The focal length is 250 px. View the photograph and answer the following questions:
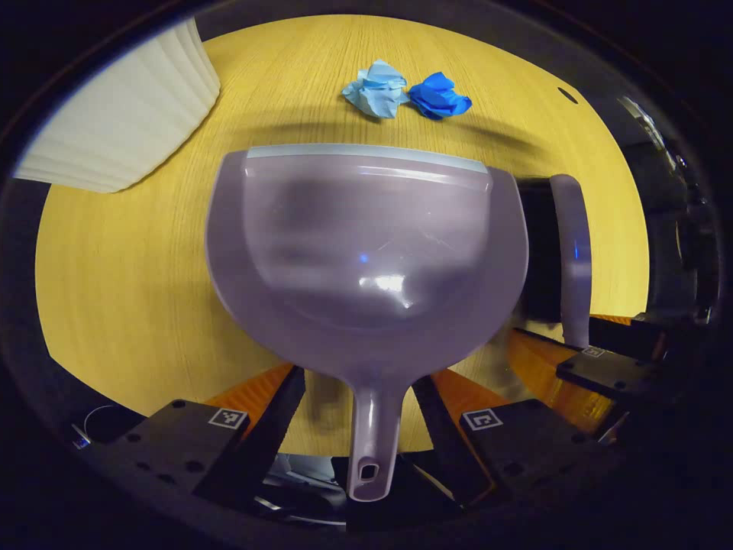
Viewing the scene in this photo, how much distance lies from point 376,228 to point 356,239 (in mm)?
15

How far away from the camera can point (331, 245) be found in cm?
15.4

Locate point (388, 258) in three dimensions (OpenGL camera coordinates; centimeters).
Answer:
(1.4, 1.2, -15.6)

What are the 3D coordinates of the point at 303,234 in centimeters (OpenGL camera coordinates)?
(-4.1, 3.0, -15.2)

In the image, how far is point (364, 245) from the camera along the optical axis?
0.509ft

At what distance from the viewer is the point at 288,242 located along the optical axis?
0.151m

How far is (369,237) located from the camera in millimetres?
155

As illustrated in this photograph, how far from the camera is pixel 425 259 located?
0.156 meters

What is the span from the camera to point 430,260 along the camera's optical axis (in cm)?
15.6

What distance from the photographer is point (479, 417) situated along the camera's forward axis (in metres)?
0.070

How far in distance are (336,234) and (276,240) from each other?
40 millimetres

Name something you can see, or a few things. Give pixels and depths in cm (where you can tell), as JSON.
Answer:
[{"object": "white ribbed garbage bin", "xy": [120, 129]}, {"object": "wooden desktop", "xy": [128, 274]}, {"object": "broom", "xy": [570, 252]}, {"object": "lilac dustpan", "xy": [368, 245], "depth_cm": 15.5}]

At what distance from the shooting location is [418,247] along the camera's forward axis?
156 mm
